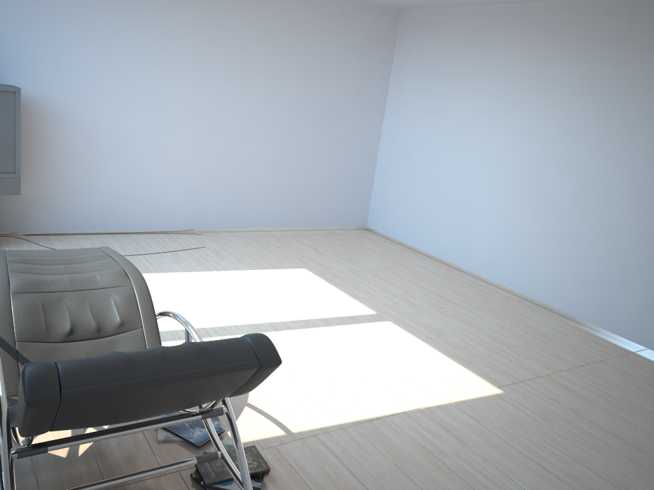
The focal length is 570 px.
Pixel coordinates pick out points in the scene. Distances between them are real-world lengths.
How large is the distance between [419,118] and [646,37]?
9.13 ft

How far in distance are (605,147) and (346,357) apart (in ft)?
10.3

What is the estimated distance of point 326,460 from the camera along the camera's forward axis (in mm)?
2824

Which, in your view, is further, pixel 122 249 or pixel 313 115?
pixel 313 115

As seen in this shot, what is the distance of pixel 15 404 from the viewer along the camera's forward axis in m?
1.97

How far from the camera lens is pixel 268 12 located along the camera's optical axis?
6351 millimetres

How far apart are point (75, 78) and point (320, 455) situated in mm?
4450

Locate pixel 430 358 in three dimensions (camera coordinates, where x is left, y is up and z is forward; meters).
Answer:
(-0.76, -0.84, 4.15)

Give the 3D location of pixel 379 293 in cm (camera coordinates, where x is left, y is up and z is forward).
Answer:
(-50, -46, 543)

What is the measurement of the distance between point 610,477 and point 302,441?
65.3 inches

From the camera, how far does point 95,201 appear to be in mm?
5915

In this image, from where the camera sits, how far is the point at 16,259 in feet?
9.72

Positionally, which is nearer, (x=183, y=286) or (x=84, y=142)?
(x=183, y=286)

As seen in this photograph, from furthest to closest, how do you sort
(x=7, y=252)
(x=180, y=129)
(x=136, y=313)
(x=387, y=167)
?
(x=387, y=167), (x=180, y=129), (x=7, y=252), (x=136, y=313)

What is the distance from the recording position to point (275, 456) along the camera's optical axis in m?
2.80

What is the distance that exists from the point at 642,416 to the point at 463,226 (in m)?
3.17

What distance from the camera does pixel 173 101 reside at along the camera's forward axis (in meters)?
6.06

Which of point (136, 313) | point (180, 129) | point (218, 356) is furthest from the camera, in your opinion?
point (180, 129)

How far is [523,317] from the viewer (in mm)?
5335

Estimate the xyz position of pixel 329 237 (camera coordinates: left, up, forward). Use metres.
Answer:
(-0.04, 0.09, 7.29)

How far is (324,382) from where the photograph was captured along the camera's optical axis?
3.59 m

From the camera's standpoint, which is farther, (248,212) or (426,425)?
(248,212)

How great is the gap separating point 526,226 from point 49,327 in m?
4.69
